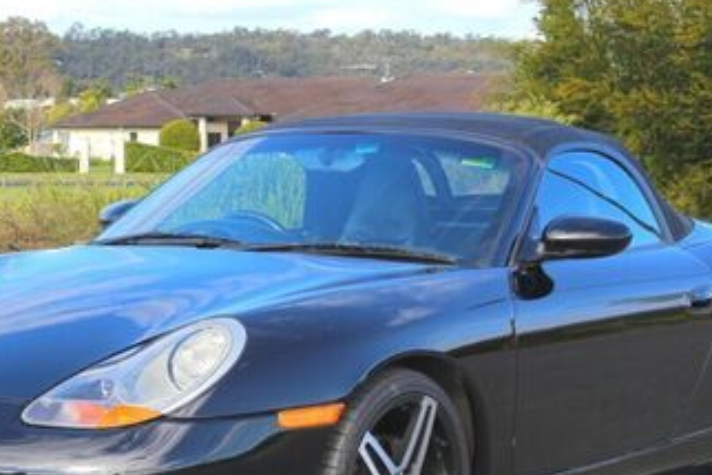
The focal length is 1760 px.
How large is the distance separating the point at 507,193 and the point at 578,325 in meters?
0.52

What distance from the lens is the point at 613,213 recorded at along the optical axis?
21.5 feet

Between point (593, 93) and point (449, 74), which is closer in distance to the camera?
point (593, 93)

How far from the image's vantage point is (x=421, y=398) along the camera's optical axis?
510 cm

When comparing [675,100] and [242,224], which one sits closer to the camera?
[242,224]

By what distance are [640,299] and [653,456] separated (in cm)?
60

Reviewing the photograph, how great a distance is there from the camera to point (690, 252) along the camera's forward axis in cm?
676

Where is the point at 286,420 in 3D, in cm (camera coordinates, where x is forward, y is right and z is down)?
(467, -19, 49)

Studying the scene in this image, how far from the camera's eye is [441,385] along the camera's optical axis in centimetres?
533

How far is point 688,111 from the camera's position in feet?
70.7

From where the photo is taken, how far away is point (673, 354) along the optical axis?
639 cm

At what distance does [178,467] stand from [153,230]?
1833mm

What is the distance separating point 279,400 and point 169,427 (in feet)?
1.06

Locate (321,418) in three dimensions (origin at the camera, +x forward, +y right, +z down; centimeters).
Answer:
(474, -9, 49)

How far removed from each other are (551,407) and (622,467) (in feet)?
1.97

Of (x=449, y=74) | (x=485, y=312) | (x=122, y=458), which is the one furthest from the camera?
(x=449, y=74)

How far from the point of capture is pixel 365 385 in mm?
4909

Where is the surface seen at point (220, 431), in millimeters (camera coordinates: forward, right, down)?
(4570, -355, 509)

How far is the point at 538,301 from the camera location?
225 inches

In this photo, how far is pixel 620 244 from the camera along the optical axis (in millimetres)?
5813

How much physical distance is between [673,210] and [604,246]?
1342mm

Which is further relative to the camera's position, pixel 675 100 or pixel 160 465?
pixel 675 100

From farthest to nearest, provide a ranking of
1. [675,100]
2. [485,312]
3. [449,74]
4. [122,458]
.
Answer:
[449,74] > [675,100] > [485,312] > [122,458]
